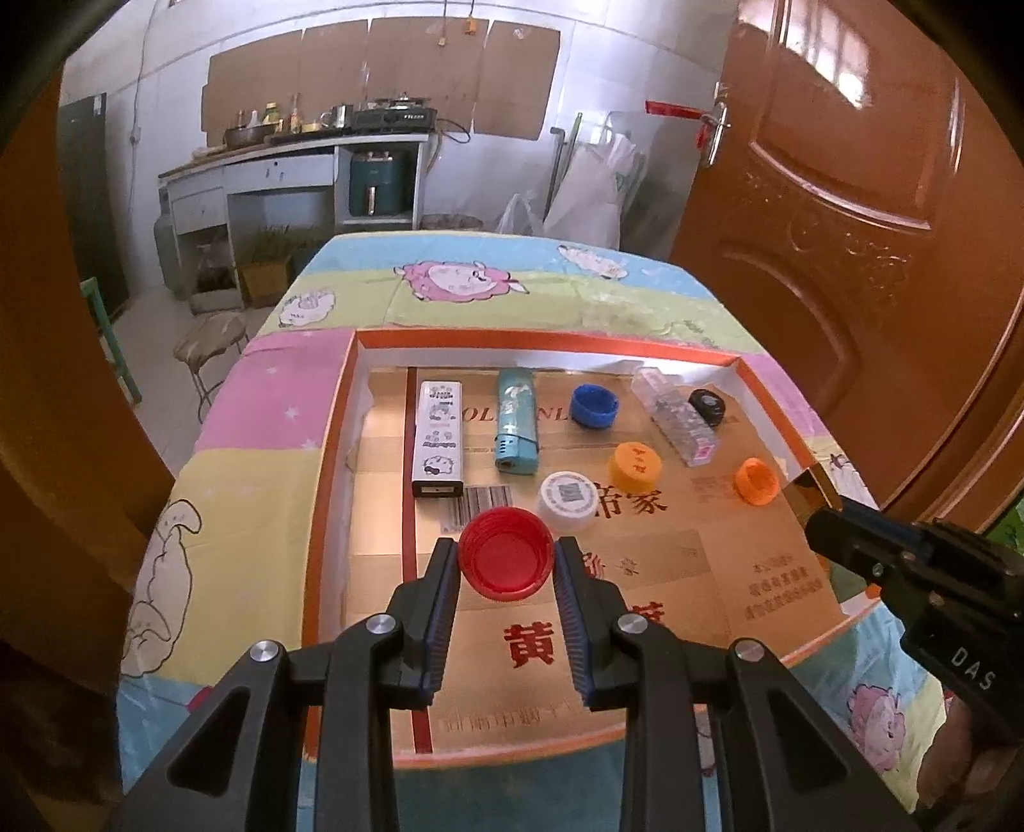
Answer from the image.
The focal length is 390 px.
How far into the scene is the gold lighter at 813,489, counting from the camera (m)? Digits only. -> 0.125
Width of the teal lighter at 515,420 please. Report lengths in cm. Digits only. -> 2.2
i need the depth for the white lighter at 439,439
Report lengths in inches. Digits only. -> 7.9
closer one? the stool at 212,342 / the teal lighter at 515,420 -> teal lighter
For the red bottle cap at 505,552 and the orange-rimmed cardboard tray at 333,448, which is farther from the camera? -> orange-rimmed cardboard tray
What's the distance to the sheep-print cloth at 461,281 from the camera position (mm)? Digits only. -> 367
